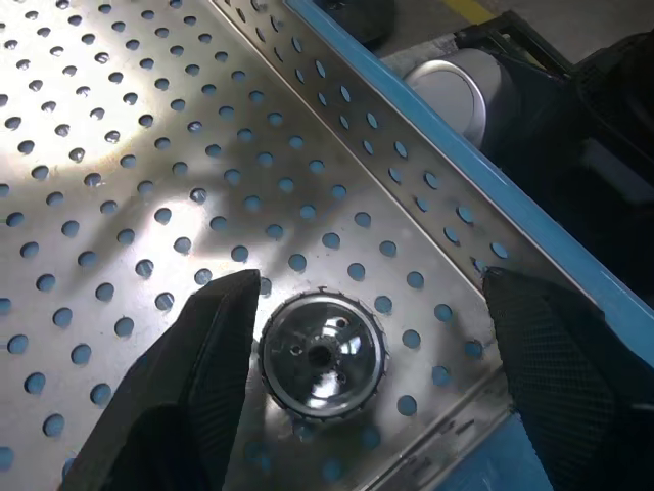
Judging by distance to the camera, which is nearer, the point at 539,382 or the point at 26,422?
the point at 539,382

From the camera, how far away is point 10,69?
170 mm

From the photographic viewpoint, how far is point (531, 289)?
0.085 metres

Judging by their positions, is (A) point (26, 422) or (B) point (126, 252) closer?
(A) point (26, 422)

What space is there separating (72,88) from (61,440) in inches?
5.49

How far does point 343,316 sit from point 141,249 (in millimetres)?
75

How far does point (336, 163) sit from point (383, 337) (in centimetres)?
7.1

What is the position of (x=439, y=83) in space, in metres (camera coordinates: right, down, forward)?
(0.085, -0.127, 0.300)

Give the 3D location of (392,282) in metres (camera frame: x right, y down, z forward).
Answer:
(0.022, 0.011, 0.135)

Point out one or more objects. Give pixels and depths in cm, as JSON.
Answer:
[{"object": "metal roller", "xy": [323, 354], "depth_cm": 11.6}]

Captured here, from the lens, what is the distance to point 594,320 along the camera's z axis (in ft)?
0.235

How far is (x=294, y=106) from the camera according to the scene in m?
0.168

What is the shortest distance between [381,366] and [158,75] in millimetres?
153

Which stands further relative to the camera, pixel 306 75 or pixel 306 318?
pixel 306 75

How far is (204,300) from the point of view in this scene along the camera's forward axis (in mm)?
80

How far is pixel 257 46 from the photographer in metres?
0.178

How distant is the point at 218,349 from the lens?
0.071 metres

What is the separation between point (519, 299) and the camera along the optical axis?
8.6cm
